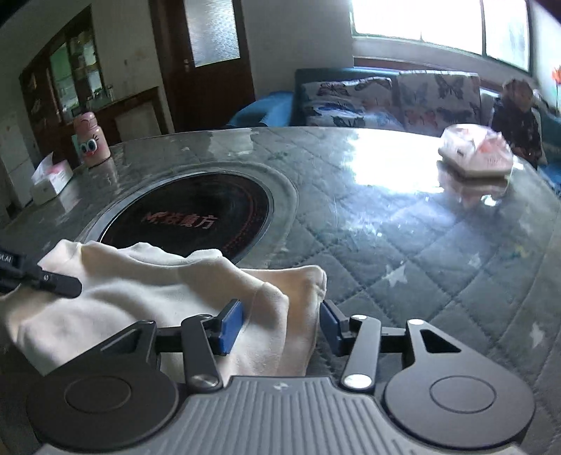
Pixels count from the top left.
**Question:** Guess how far the round black cooker plate at (189, 213) is from the lens. [centimeters] Tell me briefly.
**Answer:** Close to 30.6cm.

**Question:** Guess how far the pink bottle at (90, 139) is from the lens. [centimeters] Tell me briefly.
**Answer:** Close to 50.9cm.

**Question:** Guess how far the tissue pack at (477, 154) is from the lens. [centimeters] Tell me briefly.
**Answer:** Close to 28.1cm.

**Question:** Guess how far the point at (248, 26) is from the lens. [centimeters] Tell me briefly.
**Answer:** Close to 144.3cm.

**Question:** Guess how far the point at (177, 218) is from the lens. [centimeters] Tell me briefly.
**Answer:** Close to 30.0cm.

